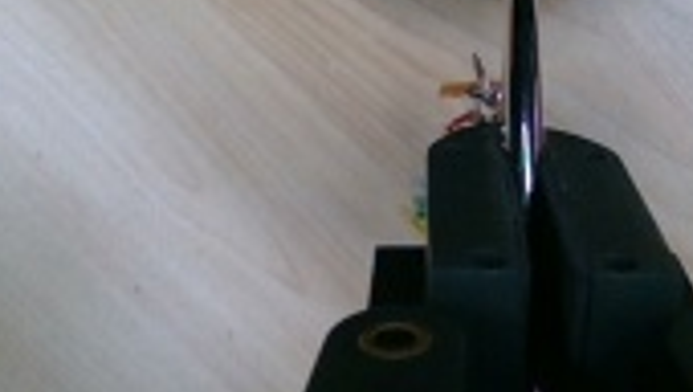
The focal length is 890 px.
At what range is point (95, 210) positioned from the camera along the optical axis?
0.311 meters

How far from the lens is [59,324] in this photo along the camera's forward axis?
316 mm

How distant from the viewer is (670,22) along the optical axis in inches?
11.55

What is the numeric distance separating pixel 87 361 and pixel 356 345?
0.860 feet

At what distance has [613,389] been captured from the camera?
0.079 metres

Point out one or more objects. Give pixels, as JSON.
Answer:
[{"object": "ring", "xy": [519, 51]}]

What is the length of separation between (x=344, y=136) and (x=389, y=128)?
0.015 m

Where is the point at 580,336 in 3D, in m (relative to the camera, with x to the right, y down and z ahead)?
(0.021, 0.013, 0.078)

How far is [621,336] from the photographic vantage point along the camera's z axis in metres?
0.077

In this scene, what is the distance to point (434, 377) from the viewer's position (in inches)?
2.69

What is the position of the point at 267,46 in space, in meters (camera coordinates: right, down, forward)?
(-0.026, -0.050, 0.302)

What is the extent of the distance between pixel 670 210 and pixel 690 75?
0.047 m

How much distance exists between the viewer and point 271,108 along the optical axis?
30.4 centimetres

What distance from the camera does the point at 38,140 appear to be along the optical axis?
12.20 inches

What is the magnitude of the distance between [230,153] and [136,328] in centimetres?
6.8
